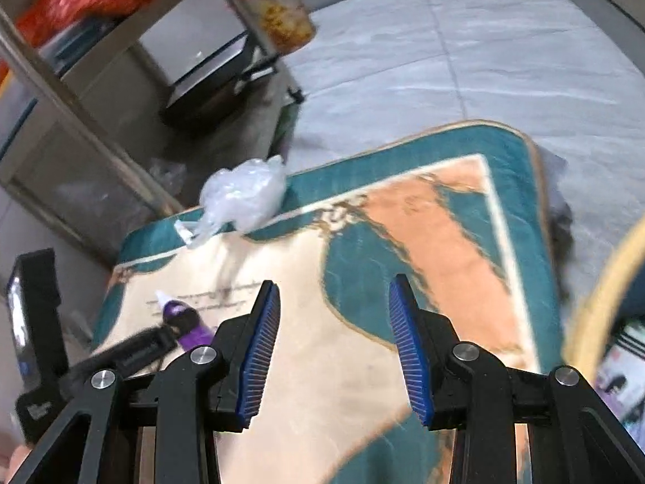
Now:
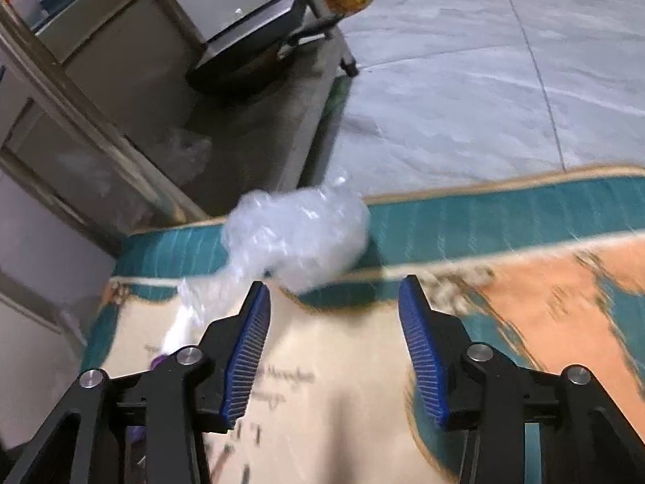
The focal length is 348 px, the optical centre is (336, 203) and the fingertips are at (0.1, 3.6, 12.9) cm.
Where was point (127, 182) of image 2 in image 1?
[128, 187]
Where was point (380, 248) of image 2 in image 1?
[299, 197]
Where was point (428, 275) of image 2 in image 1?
[327, 205]
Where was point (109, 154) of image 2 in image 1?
[116, 164]
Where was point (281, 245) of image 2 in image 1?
[236, 194]
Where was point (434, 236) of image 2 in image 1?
[330, 183]
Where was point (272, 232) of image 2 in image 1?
[230, 186]
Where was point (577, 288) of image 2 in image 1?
[422, 195]
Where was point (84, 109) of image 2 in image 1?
[96, 133]
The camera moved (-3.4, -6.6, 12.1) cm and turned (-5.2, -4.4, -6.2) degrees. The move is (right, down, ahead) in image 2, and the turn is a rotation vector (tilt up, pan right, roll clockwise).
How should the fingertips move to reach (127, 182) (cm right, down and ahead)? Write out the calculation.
In image 1: (128, 187)
Lens distortion: too large to triangulate
Estimated depth ≈ 28.9 cm
Right of the camera ≈ -20.0 cm
Down from the camera ≈ -1.9 cm
From the fingertips = (right, down, depth) - fingertips = (-20.0, -1.9, 28.9) - (0.1, 3.6, 12.9) = (-20.1, -5.5, 16.0) cm
Is that point where the fingertips would close? no
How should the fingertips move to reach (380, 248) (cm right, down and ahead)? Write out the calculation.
In image 1: (299, 197)
Lens distortion: small
Without the rotation = (299, 197) rotated by (5.2, 4.4, 6.2) degrees = (328, 163)
Shift in y = 163 - 248 = -85 px
Pixels from centre = 163 - 203 = -40 px
Depth = (focal length · move down - pixels from centre · move ahead) / shift = (348 · (-6.6) - (-40) · 12.1) / (-85) = (-2296.8 - (-484)) / (-85) = -1812.8 / (-85) = 21.3 cm
Right of the camera = (x - centre x) · depth / focal length = (380 - 336) · 21.3 / 348 = 2.7 cm
Down from the camera = (y - centre y) · depth / focal length = (248 - 203) · 21.3 / 348 = 2.8 cm
From the fingertips = (right, down, depth) - fingertips = (2.7, 2.8, 21.3) - (0.1, 3.6, 12.9) = (2.6, -0.8, 8.4) cm
Is that point where the fingertips would close? no
